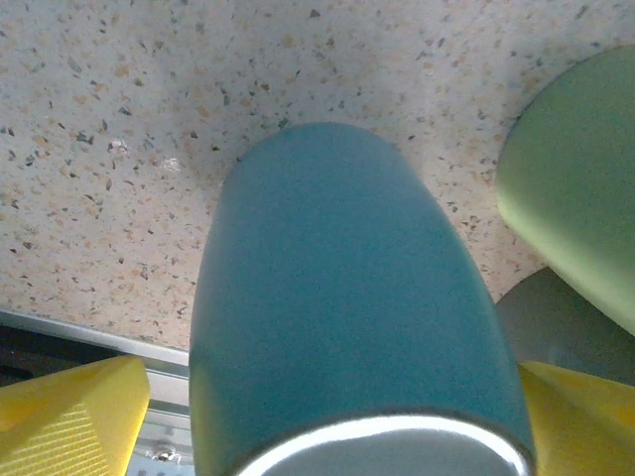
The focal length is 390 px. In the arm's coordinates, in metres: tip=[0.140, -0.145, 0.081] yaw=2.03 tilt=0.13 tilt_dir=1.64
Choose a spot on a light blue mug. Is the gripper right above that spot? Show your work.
Light blue mug: pixel (351, 356)
Spot straight below the gripper: (302, 232)
Gap right in the picture ≈ 0.003 m
Gap up in the picture ≈ 0.025 m, ignoring height (the point only appears below the landing spot because of the viewpoint)
Picture right, in the arm's axes = (cos(yaw), sin(yaw)) = (cos(2.03), sin(2.03)) = (-0.443, 0.896)
Picture up, in the arm's axes = (-sin(yaw), cos(yaw)) = (-0.896, -0.443)
Move = gap right × picture right + gap up × picture up = 0.003 × (-0.443, 0.896) + 0.025 × (-0.896, -0.443) = (-0.024, -0.008) m
Goal = tip + move = (0.140, -0.145) + (-0.024, -0.008) = (0.116, -0.153) m
Distance to move = √((-0.024)² + (-0.008)²) = 0.025 m
Lined up (within 0.02 m)? 0.025 ≥ 0.02, so no
